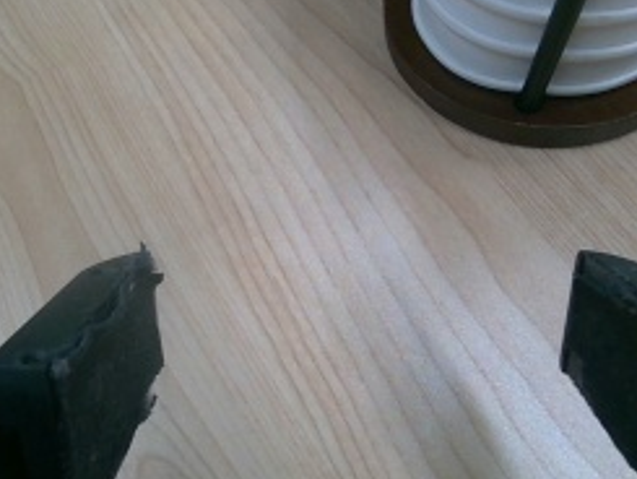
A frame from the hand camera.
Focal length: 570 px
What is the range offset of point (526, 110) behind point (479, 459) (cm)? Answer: Relative to point (479, 459), point (526, 110) is further back by 2.6 centimetres.
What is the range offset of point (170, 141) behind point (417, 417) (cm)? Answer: Relative to point (417, 417), point (170, 141) is further back by 4.8 centimetres.
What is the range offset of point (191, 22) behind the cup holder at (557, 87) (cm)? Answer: Relative to the cup holder at (557, 87), point (191, 22) is further back by 5.4 centimetres.
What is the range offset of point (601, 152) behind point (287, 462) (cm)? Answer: Relative to point (287, 462), point (601, 152) is further back by 2.6 centimetres.
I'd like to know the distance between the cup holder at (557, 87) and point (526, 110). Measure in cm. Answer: Between the cup holder at (557, 87) and point (526, 110), the distance is 1.1 centimetres.
